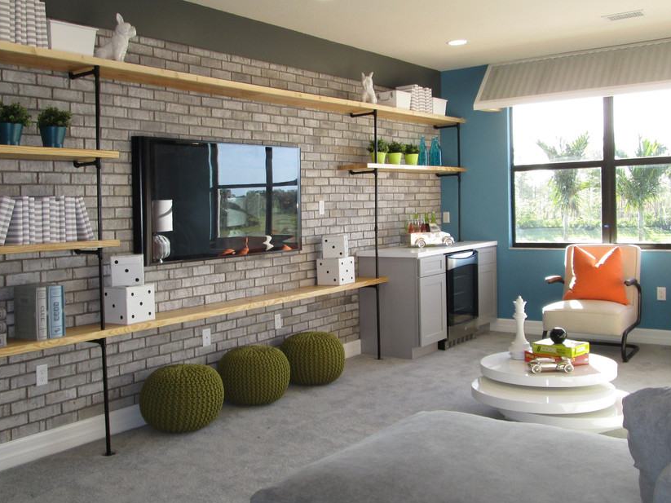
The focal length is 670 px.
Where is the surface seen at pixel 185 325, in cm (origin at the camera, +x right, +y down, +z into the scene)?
(-94, 46, 416)

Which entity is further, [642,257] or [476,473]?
[642,257]

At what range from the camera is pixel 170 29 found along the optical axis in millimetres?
4017

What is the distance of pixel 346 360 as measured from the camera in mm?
5374

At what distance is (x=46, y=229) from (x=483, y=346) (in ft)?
12.6

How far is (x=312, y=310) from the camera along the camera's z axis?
5.18 metres

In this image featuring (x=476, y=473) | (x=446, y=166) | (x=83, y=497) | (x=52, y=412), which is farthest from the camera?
(x=446, y=166)

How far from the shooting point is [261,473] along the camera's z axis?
10.3ft

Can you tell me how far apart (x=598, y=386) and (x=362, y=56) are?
3.31 meters

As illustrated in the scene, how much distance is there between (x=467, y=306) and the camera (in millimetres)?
6006

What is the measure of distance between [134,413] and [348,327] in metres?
2.15

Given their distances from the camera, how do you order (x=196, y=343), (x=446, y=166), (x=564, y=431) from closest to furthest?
(x=564, y=431) < (x=196, y=343) < (x=446, y=166)

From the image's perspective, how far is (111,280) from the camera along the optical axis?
11.9 feet

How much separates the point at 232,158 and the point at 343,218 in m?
1.39

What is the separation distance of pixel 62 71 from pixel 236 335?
200 cm

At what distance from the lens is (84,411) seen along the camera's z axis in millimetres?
3616

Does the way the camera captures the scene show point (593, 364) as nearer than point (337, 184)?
Yes

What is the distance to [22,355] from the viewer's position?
333 cm

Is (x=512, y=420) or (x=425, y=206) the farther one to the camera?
(x=425, y=206)

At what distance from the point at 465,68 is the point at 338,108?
2.03 meters

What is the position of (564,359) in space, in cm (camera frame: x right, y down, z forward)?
(124, 59, 362)

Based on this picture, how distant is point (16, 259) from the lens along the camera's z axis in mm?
3302

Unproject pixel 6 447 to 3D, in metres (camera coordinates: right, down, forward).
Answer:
(-1.63, 0.97, 3.27)
